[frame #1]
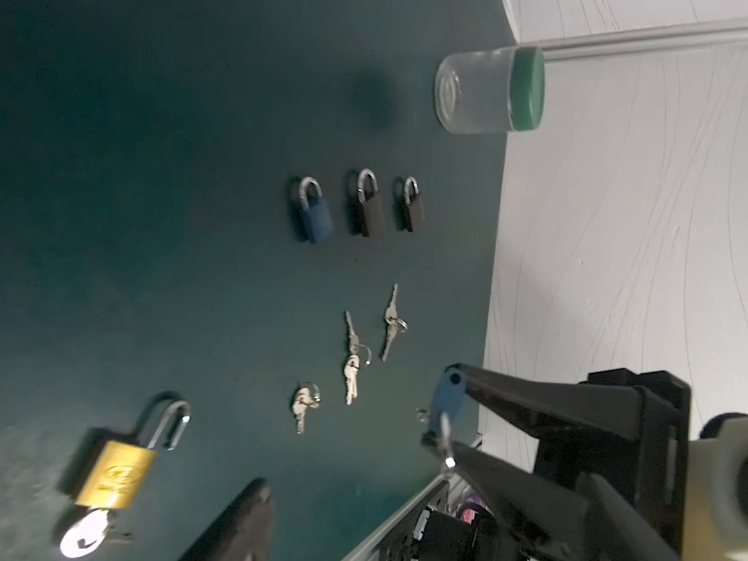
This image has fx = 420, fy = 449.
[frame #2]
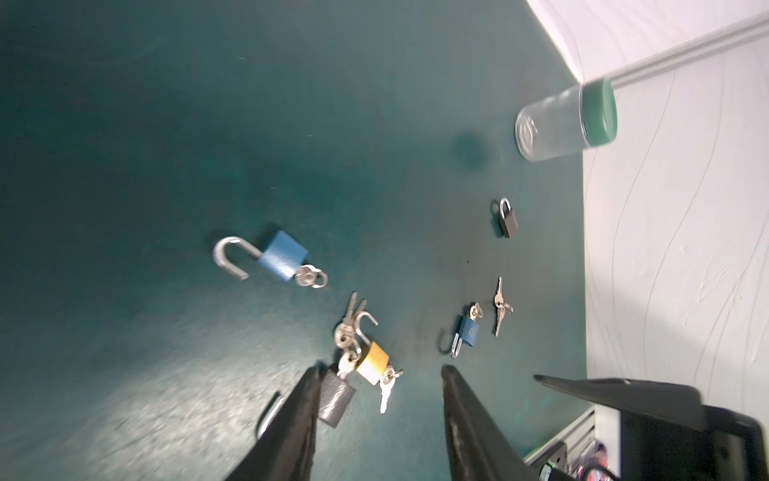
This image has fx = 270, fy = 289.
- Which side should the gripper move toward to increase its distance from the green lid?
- Left.
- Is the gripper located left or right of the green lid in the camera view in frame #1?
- Left.
